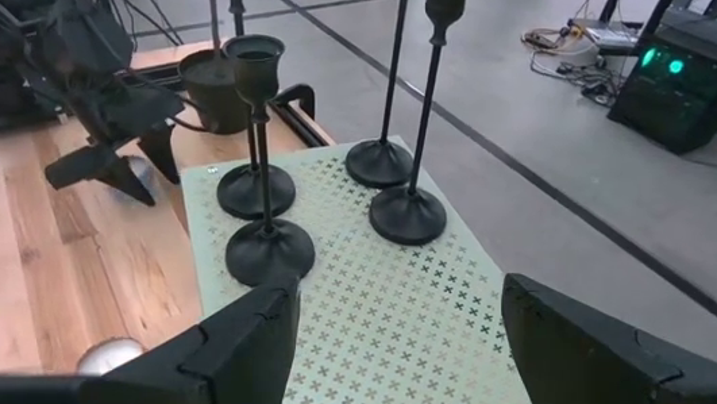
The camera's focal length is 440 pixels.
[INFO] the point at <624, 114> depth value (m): 2.68
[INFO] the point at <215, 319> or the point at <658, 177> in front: point at <215, 319>
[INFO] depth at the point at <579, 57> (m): 3.26
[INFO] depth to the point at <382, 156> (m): 0.43
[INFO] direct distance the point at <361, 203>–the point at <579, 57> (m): 3.47
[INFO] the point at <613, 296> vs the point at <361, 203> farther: point at <613, 296>
